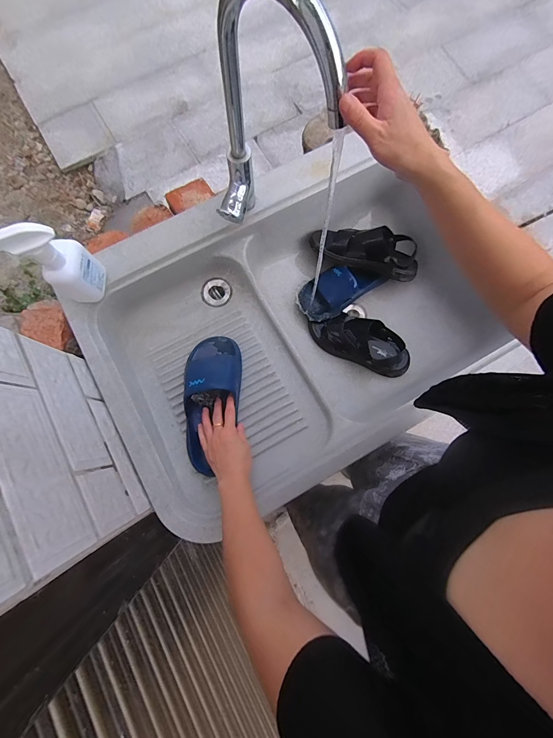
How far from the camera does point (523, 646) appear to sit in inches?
6.15

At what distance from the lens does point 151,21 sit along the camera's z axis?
1.51 metres

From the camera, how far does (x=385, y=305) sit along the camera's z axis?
2.578 ft

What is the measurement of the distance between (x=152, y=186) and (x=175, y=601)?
1.52m

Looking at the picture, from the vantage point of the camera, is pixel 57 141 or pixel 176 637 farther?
pixel 57 141

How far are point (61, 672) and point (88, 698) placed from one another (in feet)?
0.24

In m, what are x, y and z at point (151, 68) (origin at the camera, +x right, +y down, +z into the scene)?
(-0.587, -1.409, 1.464)

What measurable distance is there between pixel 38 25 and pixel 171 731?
250.9cm

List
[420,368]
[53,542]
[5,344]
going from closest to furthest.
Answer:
[53,542]
[5,344]
[420,368]

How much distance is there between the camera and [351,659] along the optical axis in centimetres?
25.3

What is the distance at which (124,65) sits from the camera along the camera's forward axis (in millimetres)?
1472

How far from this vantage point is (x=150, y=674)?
17.18 inches

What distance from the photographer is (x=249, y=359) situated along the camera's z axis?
2.013 ft

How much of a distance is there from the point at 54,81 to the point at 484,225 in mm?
2058

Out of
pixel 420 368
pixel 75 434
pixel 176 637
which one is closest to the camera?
pixel 75 434

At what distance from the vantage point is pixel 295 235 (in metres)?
0.71

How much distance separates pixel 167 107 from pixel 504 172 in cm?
160.7

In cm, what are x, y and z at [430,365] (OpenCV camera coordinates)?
(34.7, -0.7, 70.4)

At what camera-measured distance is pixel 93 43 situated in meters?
1.48

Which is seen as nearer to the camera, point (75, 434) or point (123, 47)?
point (75, 434)

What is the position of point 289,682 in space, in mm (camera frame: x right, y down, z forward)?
(10, 240, 239)

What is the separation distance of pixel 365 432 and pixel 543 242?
159.2 centimetres
